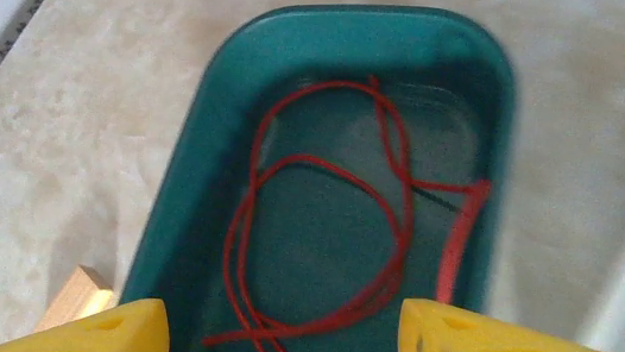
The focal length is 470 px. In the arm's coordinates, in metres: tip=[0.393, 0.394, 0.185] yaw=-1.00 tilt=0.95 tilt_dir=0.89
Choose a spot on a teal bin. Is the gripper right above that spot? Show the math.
Teal bin: at (321, 242)
Spot straight below the gripper: (416, 344)
Error right in the image ~ -0.047 m
Error up in the image ~ 0.056 m
Image right, in the arm's axes = (cos(yaw), sin(yaw)) = (cos(-1.00), sin(-1.00)) = (0.540, -0.841)
Image up, in the arm's axes = (-sin(yaw), cos(yaw)) = (0.841, 0.540)
Move = error right * image right + error up * image up = -0.047 * (0.540, -0.841) + 0.056 * (0.841, 0.540) = (0.022, 0.070) m
Goal = tip + move = (0.393, 0.394) + (0.022, 0.070) = (0.415, 0.464) m
Length of the move = sqrt(0.022**2 + 0.070**2) = 0.073 m
Lined up (within 0.02 m)? 0.073 >= 0.02, so no
